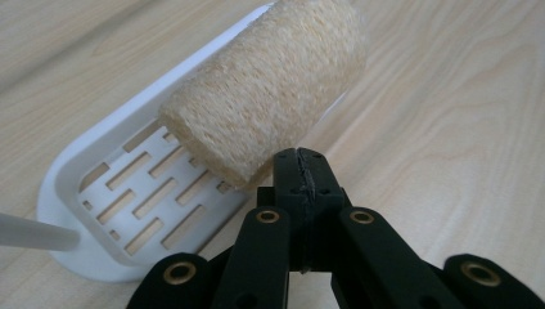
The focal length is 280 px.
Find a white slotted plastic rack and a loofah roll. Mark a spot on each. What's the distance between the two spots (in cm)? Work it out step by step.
White slotted plastic rack: pixel (129, 192), depth ≈ 12.0 cm
Loofah roll: pixel (244, 107), depth ≈ 8.9 cm
Gap in the image plane ≈ 6.2 cm
Depth gap = 12.0 - 8.9 = 3.1 cm
Total distance = sqrt(gap in the image plane^2 + depth gap^2) = sqrt(6.2^2 + 3.1^2) = 6.9 cm
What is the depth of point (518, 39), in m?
0.183
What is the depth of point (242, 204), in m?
0.123
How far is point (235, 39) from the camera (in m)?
0.100
